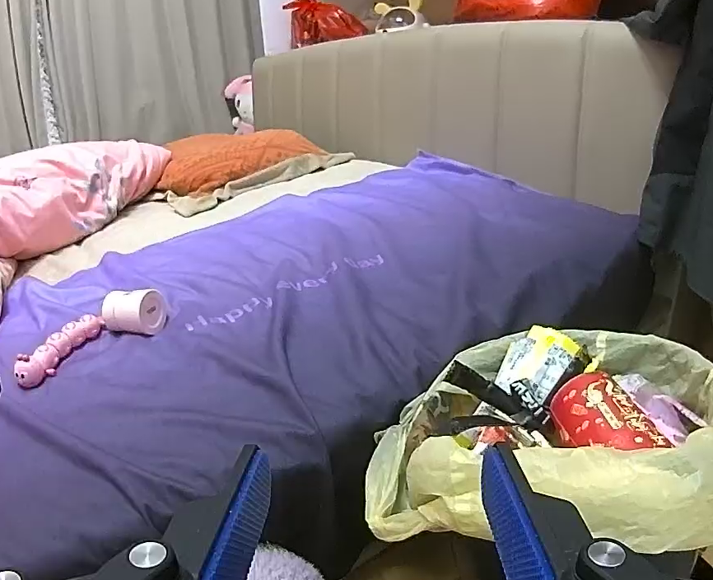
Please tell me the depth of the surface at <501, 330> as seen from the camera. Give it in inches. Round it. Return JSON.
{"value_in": 19}
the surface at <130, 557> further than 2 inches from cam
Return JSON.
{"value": true}
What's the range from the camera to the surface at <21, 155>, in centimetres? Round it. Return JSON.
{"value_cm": 96}
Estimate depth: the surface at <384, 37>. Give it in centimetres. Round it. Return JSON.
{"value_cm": 117}
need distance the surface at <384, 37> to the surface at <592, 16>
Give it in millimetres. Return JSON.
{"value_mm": 510}
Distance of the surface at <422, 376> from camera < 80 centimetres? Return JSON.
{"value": true}
